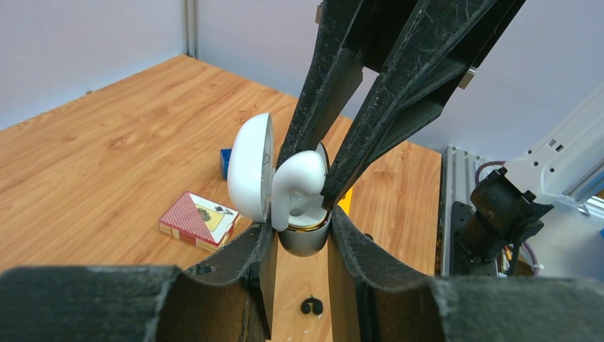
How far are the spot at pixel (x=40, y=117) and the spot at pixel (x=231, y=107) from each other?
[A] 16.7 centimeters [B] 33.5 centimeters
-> B
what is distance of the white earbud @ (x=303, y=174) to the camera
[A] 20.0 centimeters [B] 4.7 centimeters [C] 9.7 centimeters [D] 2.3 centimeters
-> C
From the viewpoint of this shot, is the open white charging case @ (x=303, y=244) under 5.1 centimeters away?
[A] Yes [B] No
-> B
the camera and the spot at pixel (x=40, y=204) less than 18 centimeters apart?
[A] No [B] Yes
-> A
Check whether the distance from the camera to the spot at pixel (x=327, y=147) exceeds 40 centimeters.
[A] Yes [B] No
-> A
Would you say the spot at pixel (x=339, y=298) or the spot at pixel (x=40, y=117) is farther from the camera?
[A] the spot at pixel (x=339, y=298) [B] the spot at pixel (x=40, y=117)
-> B
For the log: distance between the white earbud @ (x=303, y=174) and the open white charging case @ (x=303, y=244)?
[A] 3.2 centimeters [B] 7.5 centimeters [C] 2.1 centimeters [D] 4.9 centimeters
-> A
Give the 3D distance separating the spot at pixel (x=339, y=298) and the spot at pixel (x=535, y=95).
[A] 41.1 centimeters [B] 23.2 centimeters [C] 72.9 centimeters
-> C
